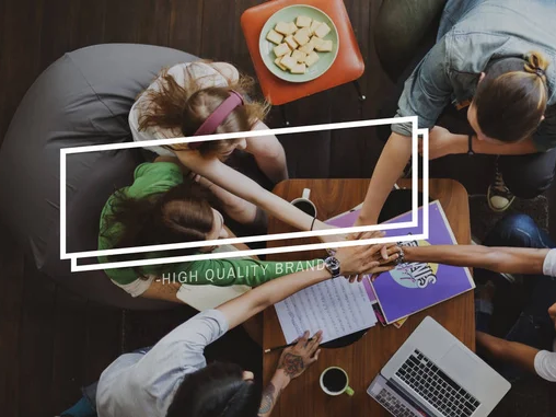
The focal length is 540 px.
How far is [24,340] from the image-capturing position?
6.95 feet

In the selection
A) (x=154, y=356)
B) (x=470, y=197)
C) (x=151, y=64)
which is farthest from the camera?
(x=470, y=197)

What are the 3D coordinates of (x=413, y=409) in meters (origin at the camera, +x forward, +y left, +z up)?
(1.46, -0.36, -0.54)

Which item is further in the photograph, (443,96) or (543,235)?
(543,235)

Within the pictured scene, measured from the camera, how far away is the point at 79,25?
2224mm

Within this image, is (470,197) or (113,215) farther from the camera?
(470,197)

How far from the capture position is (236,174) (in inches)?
61.4

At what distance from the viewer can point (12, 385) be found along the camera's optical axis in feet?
6.91

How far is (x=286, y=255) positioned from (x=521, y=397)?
1085mm

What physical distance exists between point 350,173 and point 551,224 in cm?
77

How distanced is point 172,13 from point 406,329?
5.08 feet

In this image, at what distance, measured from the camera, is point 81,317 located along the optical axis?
2.11 metres

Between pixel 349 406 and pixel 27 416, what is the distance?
1341 millimetres

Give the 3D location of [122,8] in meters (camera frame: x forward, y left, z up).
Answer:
(2.23, 0.64, 0.82)

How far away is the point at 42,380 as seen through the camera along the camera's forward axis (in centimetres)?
210

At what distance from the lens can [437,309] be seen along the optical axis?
4.81 ft

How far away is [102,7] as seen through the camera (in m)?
2.23

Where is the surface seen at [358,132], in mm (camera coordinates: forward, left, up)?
(2105, -311, 292)

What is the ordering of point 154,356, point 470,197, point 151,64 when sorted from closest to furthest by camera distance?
1. point 154,356
2. point 151,64
3. point 470,197

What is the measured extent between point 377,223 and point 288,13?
2.40 feet

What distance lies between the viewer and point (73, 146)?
60.4 inches

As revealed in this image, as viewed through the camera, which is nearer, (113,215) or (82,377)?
(113,215)

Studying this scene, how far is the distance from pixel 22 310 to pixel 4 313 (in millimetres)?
71
